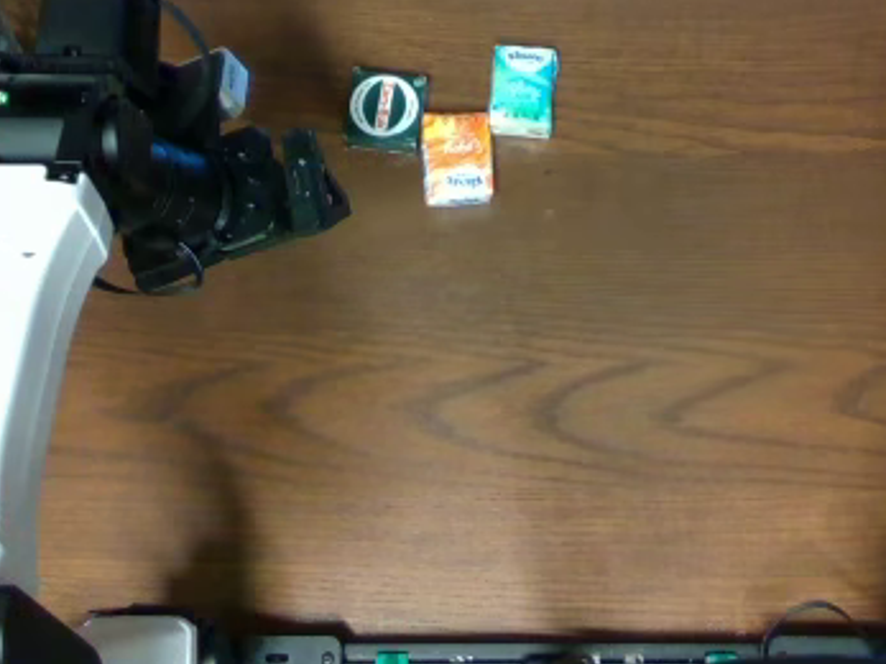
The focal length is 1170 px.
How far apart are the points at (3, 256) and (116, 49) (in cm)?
15.6
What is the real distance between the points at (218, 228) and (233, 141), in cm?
5.2
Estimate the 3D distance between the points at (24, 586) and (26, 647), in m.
0.032
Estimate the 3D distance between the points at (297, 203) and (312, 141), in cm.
3.9
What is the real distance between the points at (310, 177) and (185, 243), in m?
0.081
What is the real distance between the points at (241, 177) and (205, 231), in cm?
3.8
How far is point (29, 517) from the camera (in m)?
0.455
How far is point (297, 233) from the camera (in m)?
0.679
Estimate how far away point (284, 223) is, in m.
0.681
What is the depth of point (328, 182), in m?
0.732
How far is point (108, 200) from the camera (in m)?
0.533
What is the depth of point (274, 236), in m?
0.668
